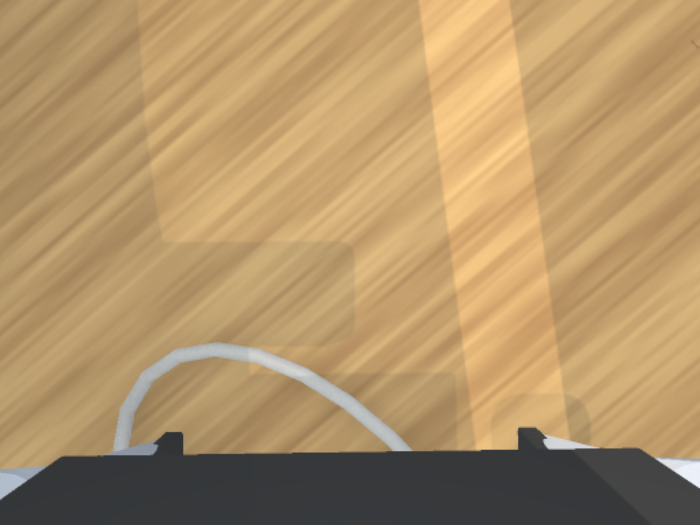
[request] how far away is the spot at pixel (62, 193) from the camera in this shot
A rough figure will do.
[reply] about 0.13 m
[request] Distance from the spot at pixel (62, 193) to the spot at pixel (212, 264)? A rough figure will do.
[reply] about 0.05 m
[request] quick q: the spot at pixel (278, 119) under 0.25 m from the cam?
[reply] yes
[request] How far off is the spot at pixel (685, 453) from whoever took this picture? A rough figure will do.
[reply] about 0.13 m
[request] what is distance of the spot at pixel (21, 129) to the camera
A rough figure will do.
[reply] about 0.13 m
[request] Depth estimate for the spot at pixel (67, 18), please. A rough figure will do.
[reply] about 0.13 m
